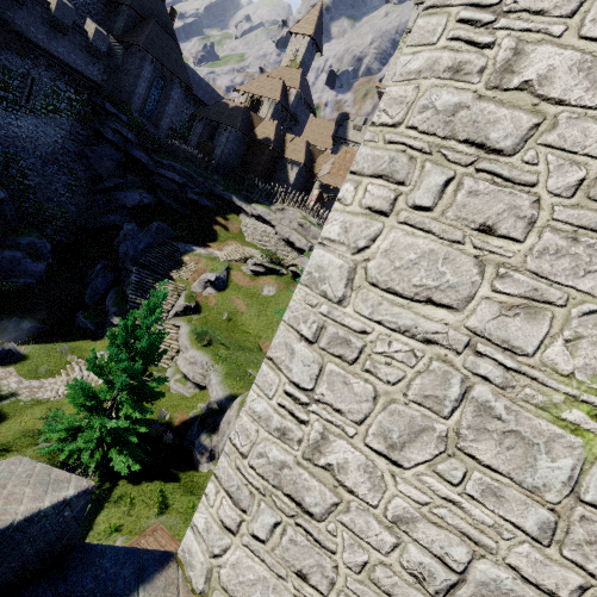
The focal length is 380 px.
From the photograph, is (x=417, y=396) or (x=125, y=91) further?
(x=125, y=91)

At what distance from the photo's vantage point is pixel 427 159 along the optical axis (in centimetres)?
343

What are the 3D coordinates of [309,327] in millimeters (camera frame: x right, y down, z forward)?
(93, 287, 3801)

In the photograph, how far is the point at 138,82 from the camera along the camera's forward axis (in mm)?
33343

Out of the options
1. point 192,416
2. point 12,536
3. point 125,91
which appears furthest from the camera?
point 125,91

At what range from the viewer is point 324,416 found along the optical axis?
12.1 ft

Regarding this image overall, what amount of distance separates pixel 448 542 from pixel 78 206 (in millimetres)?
37420

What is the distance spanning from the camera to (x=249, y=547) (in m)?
3.92

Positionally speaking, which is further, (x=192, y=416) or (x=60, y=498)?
(x=192, y=416)

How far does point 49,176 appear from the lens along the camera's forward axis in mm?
29841

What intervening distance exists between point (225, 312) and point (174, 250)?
9299 mm

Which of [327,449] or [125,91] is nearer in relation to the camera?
[327,449]

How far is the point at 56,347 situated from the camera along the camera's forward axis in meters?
23.4

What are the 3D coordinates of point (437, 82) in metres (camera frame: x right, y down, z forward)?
(1.18, -1.85, 3.42)

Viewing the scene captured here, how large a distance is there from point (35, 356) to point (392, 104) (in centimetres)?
2418

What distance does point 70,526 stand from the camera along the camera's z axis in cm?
363

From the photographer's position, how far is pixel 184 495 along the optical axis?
13732 millimetres

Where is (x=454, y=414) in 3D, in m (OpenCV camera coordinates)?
(1.28, 0.97, 3.26)

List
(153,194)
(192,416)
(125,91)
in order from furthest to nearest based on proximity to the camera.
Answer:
1. (153,194)
2. (125,91)
3. (192,416)

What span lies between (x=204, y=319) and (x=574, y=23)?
83.0ft

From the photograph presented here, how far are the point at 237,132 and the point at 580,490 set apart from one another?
151ft

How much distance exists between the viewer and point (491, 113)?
326cm

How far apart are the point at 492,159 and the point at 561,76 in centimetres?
71
